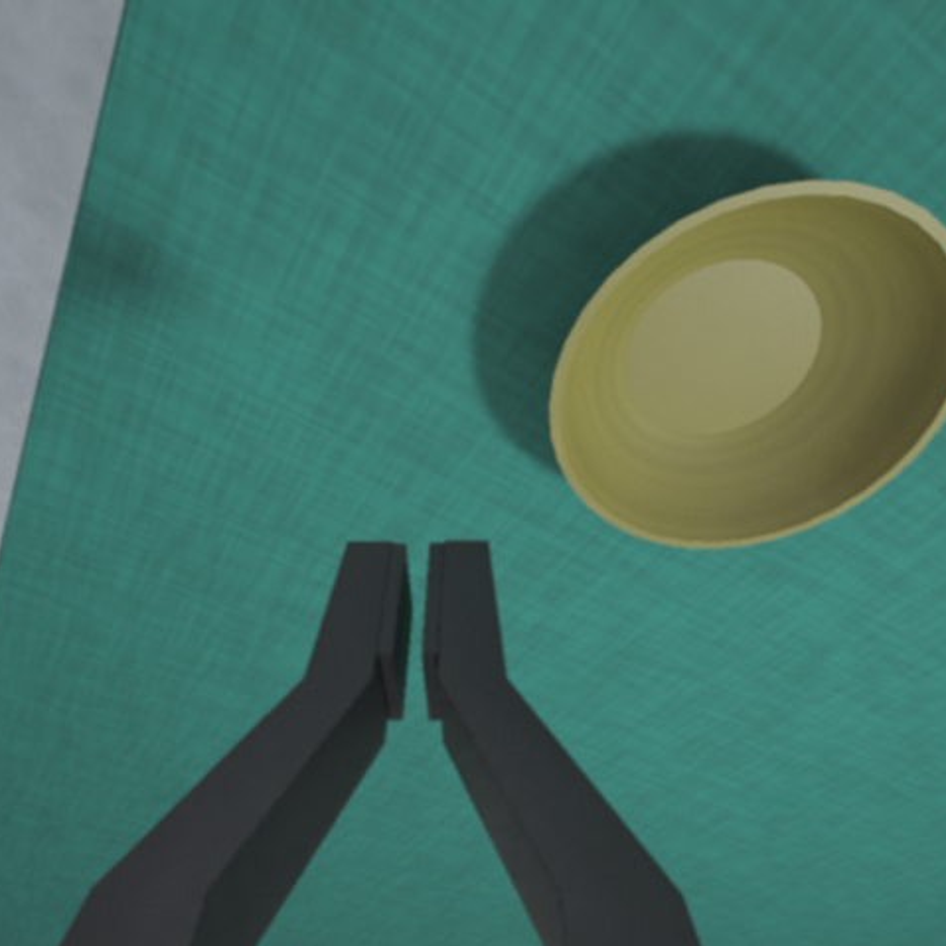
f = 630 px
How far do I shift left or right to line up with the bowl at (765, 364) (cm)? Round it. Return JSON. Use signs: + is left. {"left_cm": -11}
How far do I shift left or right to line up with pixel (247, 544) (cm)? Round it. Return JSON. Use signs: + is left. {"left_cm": 8}
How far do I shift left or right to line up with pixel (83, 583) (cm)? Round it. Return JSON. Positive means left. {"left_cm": 16}
